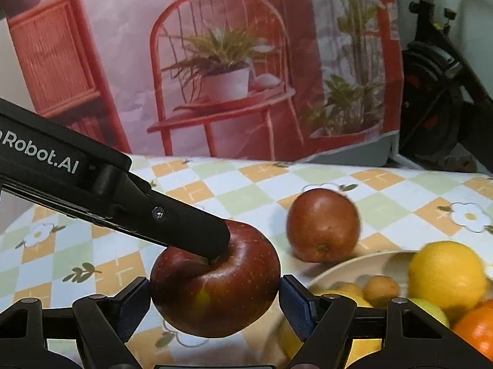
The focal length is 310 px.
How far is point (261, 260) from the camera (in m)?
0.13
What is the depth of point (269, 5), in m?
0.73
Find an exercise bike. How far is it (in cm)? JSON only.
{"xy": [437, 119], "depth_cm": 94.4}
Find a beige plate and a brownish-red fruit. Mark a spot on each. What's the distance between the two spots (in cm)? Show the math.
Beige plate: pixel (389, 263), depth ≈ 21.3 cm
Brownish-red fruit: pixel (207, 299), depth ≈ 12.3 cm
Difference in the image plane ≈ 14.0 cm
Depth difference = 21.3 − 12.3 = 9.0 cm
Distance = √(difference in the image plane² + depth difference²) = √(14.0² + 9.0²) = 16.6 cm
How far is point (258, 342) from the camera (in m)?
0.21
